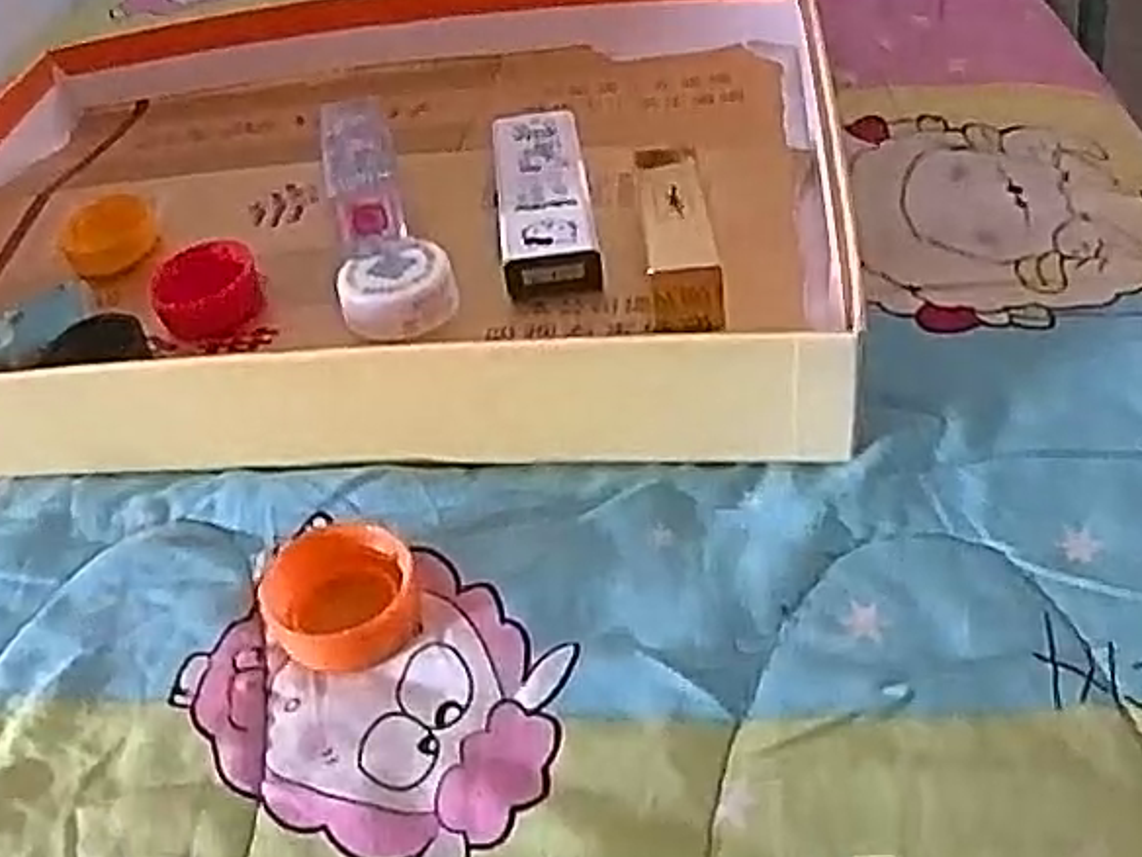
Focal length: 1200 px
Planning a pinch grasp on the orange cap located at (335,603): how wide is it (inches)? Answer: 1.2 inches
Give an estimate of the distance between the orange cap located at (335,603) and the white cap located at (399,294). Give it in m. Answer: 0.094 metres
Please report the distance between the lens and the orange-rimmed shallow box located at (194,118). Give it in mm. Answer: 425 millimetres
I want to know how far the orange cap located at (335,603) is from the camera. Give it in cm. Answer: 24.2 centimetres
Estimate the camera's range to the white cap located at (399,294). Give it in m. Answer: 0.296 metres
